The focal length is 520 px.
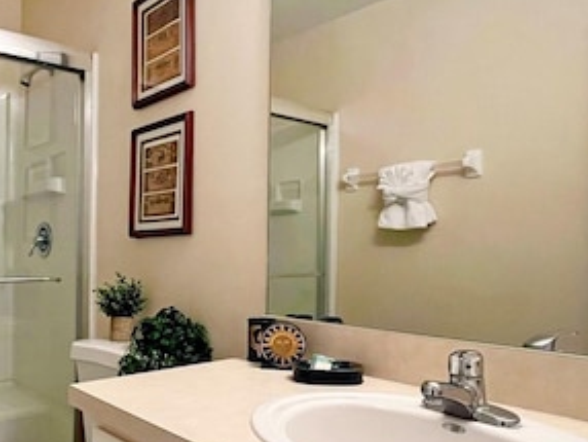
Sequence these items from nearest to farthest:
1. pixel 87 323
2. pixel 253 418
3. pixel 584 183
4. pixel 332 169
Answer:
1. pixel 253 418
2. pixel 584 183
3. pixel 332 169
4. pixel 87 323

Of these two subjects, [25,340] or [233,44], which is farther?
[25,340]

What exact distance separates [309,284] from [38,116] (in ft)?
4.72

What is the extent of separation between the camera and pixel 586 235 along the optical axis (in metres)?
0.99

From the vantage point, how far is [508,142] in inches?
42.4

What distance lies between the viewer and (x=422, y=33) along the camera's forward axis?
1190 mm

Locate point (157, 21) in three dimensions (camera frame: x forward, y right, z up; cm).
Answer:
(168, -45, 63)

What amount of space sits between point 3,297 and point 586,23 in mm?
1994

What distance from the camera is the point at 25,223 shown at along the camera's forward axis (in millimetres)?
1998

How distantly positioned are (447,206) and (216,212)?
608mm

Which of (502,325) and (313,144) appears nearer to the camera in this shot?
(502,325)

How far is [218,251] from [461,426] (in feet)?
2.61

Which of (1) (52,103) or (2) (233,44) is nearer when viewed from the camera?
(2) (233,44)

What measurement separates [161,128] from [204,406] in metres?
1.04

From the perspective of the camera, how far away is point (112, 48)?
1883mm

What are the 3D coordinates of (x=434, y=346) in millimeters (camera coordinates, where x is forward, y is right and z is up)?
(1091, 253, -250)

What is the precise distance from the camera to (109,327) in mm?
1758

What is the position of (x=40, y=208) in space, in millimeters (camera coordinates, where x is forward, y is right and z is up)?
(1998, -1061, 56)

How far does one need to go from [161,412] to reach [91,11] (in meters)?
1.76

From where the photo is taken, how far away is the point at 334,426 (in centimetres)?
92

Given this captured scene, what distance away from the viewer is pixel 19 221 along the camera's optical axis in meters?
2.00

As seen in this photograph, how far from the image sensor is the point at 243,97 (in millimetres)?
1439

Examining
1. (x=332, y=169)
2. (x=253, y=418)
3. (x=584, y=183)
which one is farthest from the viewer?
(x=332, y=169)
